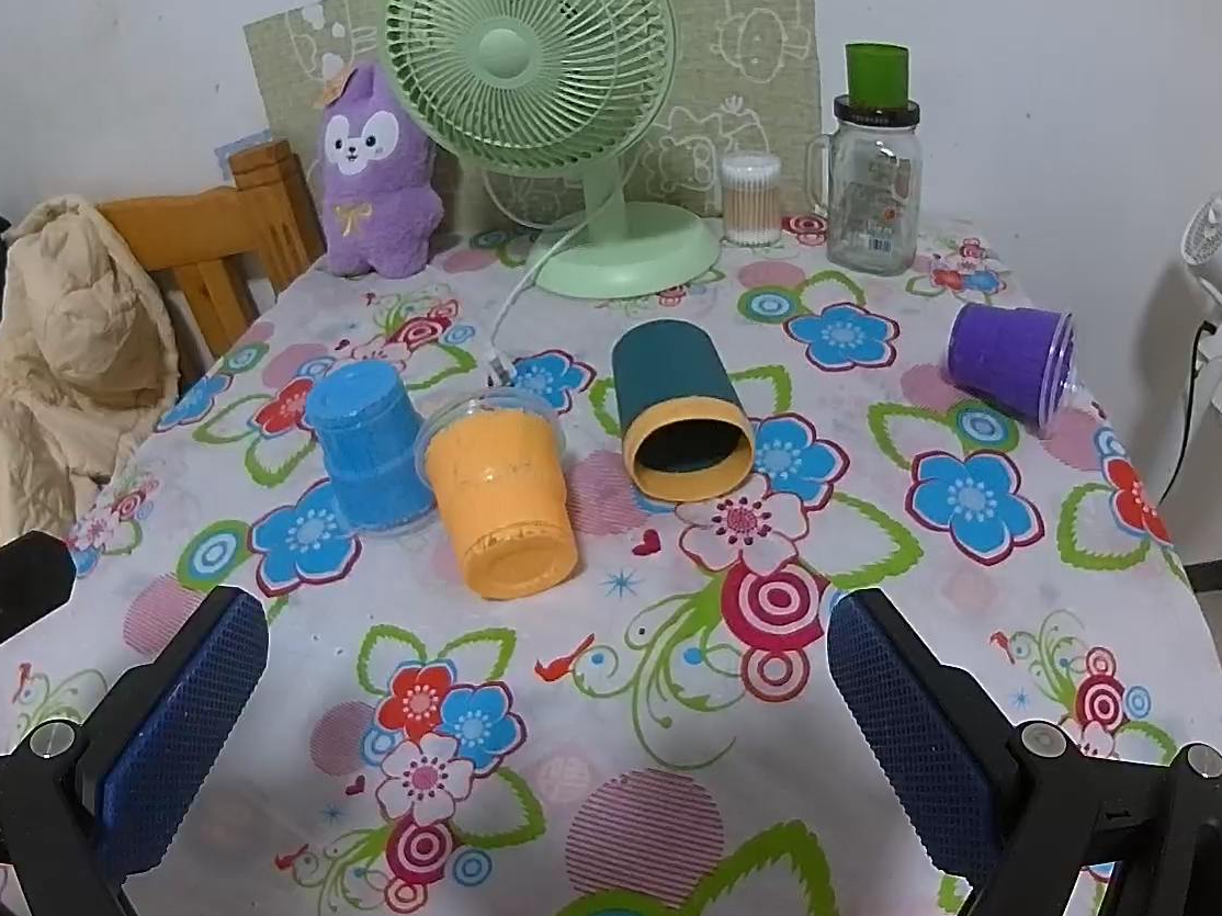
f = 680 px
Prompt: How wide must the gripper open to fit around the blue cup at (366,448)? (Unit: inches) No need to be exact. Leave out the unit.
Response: 2

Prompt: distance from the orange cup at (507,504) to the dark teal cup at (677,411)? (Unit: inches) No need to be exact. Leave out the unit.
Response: 4

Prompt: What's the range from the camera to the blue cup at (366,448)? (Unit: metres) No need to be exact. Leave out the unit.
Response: 0.34

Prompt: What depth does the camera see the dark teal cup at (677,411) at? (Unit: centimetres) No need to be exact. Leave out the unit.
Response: 32

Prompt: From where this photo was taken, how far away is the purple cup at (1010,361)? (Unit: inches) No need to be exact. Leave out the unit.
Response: 13

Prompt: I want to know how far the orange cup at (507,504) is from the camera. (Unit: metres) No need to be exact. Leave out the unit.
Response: 0.29

